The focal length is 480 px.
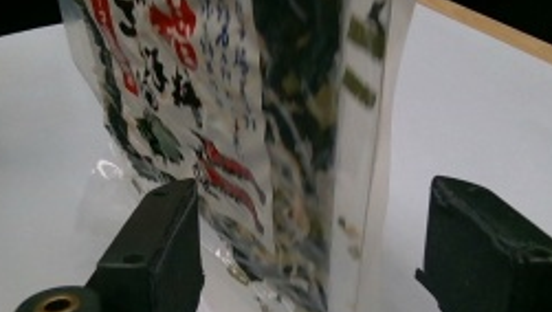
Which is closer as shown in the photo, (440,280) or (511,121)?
(440,280)

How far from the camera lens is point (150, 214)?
8.6cm

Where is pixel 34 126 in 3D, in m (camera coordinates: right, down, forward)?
(-0.197, -0.024, 0.389)

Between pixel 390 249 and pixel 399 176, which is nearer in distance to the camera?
pixel 390 249

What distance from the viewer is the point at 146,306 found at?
68 millimetres

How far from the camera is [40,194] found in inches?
12.83

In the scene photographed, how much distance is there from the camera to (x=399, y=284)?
0.26 metres

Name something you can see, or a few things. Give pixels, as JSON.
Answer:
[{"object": "bag", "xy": [249, 82]}]

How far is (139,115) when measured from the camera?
0.625 feet

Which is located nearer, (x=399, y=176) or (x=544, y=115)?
(x=399, y=176)

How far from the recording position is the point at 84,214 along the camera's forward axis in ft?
1.02

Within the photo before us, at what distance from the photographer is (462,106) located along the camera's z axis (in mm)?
396

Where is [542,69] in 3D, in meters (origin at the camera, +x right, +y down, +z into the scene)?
(0.243, -0.079, 0.440)

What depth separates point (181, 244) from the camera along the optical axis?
83 mm

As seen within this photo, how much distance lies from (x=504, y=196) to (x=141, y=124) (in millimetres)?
239

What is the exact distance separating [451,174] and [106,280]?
0.984 ft

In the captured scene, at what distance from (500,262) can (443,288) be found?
0.02 meters

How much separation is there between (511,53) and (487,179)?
19.8 cm
